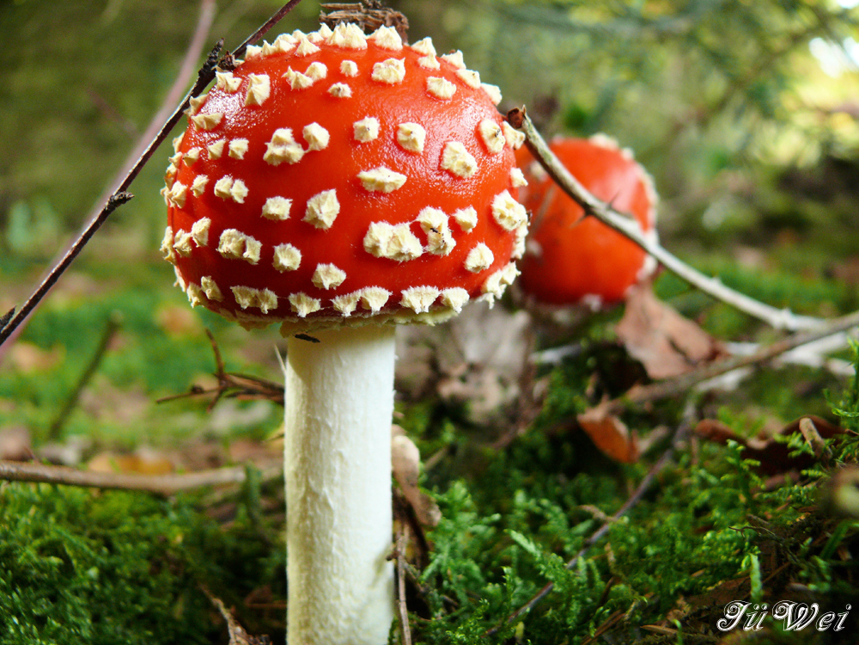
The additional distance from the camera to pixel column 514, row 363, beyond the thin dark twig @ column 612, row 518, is 50 millimeters.
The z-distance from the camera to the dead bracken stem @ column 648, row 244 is 179 millimeters.
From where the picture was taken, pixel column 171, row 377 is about 316 millimeters away.
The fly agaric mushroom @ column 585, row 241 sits 229 millimeters from the camera.
